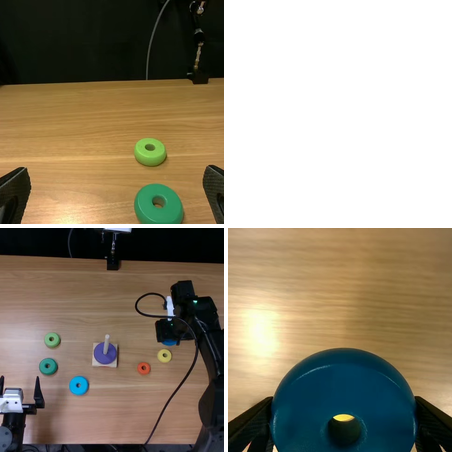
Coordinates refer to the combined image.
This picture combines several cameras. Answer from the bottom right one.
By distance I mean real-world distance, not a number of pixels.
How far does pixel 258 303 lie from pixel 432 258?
0.147 meters

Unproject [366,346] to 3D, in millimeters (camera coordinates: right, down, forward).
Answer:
(25, 6, 166)

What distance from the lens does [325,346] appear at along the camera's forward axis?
6.58 inches

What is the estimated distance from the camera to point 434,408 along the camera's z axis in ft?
0.246

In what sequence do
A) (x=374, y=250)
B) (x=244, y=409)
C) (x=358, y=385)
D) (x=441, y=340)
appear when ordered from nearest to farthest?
(x=358, y=385), (x=374, y=250), (x=441, y=340), (x=244, y=409)

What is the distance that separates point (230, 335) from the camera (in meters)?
0.166

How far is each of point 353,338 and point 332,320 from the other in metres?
0.025

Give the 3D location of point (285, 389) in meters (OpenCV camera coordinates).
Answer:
(-0.022, 0.020, 0.074)

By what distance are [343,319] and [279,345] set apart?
0.209 ft

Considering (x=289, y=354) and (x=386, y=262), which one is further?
(x=289, y=354)

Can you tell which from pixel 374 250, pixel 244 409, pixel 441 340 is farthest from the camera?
pixel 244 409

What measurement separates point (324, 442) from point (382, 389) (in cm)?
3.5

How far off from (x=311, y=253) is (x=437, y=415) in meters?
0.135

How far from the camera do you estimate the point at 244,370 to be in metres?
0.178

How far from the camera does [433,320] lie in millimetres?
156

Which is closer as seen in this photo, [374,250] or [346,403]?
[346,403]

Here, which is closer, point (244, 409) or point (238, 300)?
point (238, 300)

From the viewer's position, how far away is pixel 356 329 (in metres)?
0.161

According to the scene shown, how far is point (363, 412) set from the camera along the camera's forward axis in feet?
0.242

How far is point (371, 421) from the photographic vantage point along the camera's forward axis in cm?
7.5

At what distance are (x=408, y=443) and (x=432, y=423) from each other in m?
0.019

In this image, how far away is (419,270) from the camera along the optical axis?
143 mm

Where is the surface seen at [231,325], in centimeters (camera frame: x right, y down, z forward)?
(-9.7, -1.3, 16.3)
